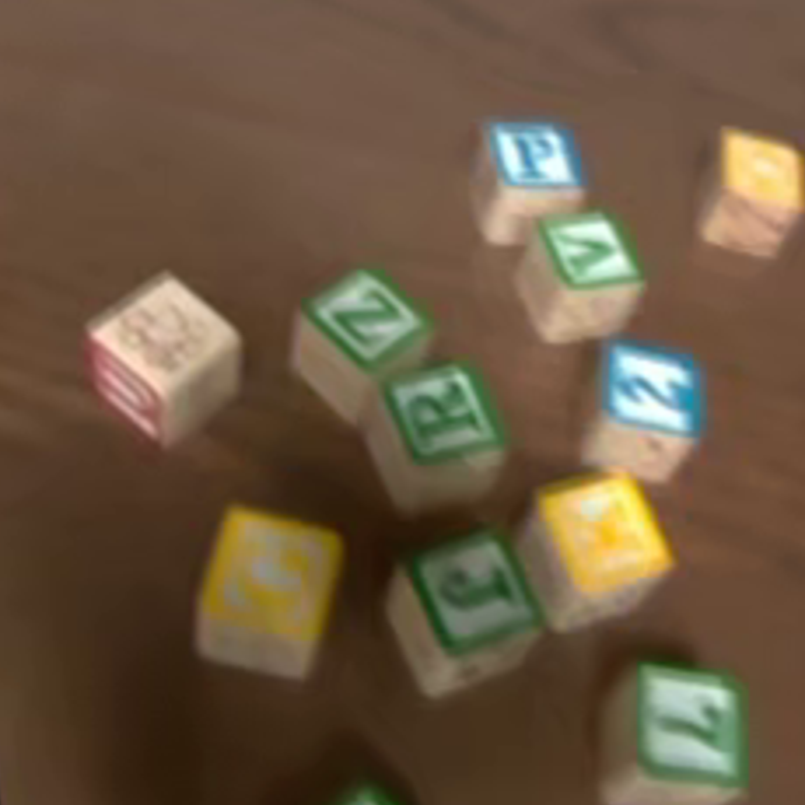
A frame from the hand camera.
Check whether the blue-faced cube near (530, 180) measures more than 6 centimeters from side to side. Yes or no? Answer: no
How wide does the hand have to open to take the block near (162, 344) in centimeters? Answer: 4.1
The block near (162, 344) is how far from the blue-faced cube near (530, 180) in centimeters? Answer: 13.7
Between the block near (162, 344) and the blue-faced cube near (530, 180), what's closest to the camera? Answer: block
